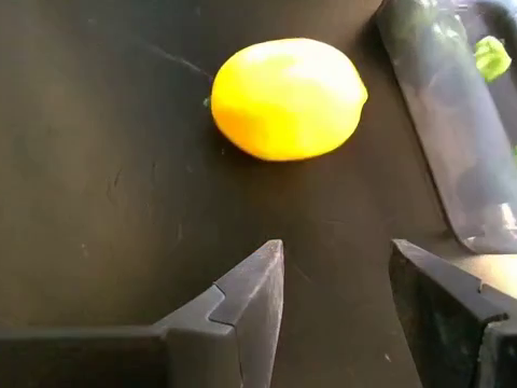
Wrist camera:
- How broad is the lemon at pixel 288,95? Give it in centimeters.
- 6.8 cm or so.
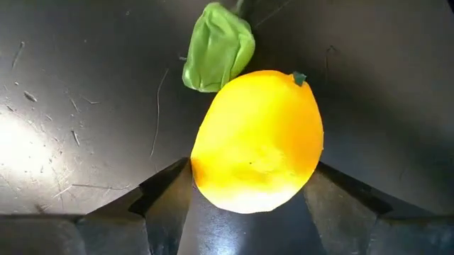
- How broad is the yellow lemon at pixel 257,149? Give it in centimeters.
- 4.8 cm or so.
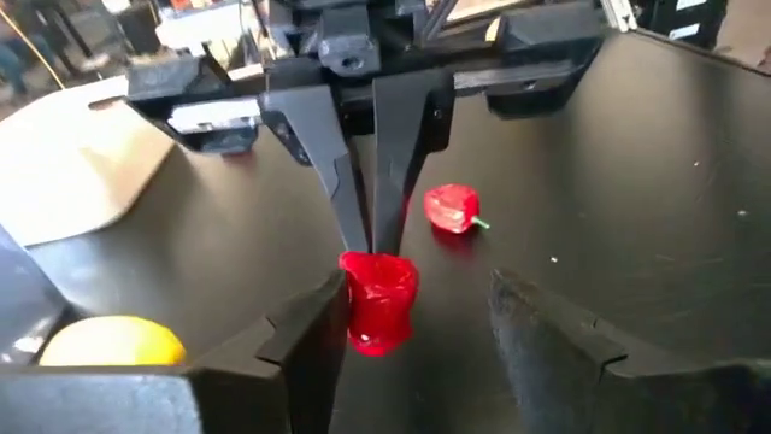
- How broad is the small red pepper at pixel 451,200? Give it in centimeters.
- 3.4 cm or so.
